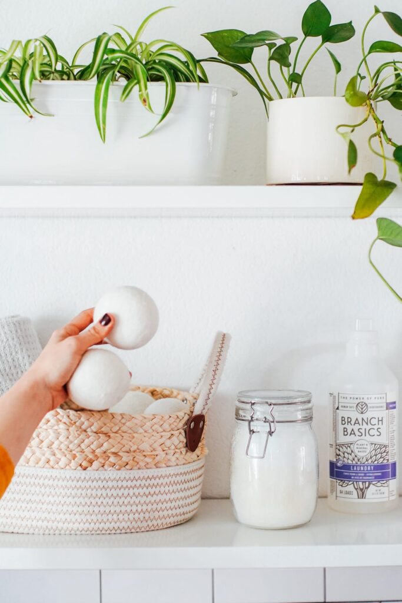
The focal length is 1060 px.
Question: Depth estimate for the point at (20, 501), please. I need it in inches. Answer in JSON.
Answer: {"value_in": 50.6}

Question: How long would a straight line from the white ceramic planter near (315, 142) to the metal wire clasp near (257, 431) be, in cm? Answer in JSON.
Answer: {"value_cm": 35.7}

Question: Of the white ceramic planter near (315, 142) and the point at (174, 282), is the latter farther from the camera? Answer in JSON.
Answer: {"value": true}

